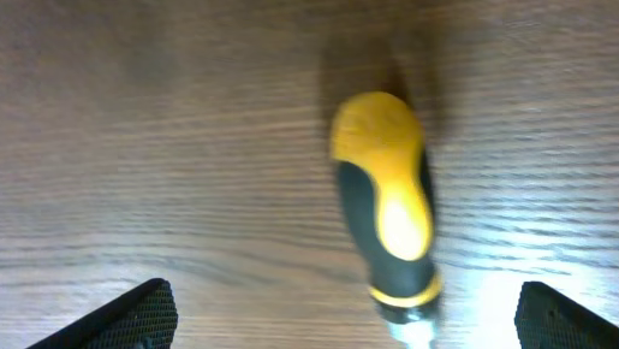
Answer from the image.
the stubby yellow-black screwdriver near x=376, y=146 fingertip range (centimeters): 4.0
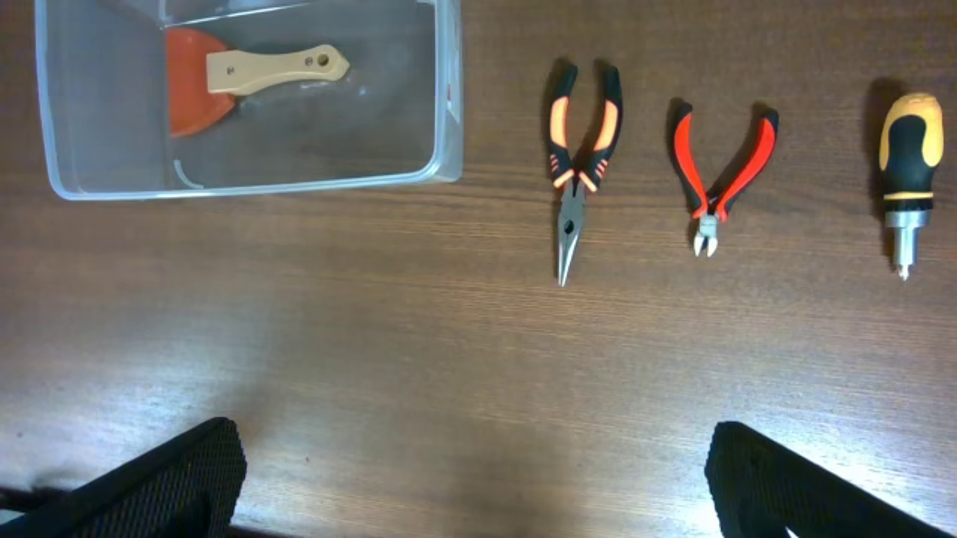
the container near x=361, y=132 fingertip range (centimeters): 37.1
